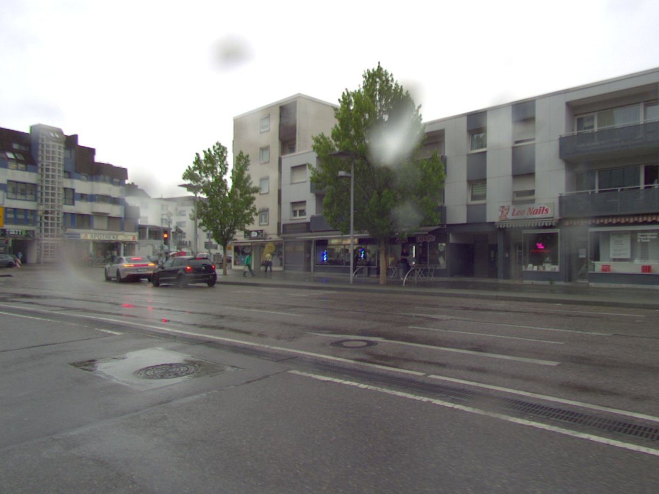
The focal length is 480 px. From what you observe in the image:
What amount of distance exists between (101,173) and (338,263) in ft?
164

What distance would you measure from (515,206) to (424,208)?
17.9ft

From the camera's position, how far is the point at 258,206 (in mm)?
43828

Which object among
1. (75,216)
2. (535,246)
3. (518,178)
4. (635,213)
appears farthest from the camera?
(75,216)

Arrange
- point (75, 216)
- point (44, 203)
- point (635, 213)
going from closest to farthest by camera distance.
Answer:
point (635, 213) → point (44, 203) → point (75, 216)

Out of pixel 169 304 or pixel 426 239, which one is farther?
pixel 426 239

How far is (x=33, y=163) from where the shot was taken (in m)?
66.1

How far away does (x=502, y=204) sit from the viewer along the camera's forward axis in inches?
979

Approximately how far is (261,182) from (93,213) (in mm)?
39739

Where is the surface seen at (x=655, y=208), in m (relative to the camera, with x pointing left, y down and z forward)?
(-13.61, -1.56, 19.55)

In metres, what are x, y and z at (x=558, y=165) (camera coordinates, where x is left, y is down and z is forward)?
(-11.07, -3.82, 22.80)

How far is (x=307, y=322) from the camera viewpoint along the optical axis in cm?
1093

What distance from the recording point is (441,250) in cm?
2763

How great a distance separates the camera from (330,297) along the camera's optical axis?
18.0 metres

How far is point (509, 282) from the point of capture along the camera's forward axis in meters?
25.1

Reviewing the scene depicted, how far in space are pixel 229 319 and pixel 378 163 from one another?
1486cm

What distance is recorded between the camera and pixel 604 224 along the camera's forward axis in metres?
21.2

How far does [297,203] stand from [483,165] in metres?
15.9

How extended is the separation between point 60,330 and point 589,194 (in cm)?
2102

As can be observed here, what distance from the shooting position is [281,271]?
42.9m

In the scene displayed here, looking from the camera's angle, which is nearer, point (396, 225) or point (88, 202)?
point (396, 225)

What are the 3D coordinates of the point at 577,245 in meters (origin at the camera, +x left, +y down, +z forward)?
(-12.45, -0.06, 23.61)

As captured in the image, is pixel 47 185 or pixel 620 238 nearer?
pixel 620 238
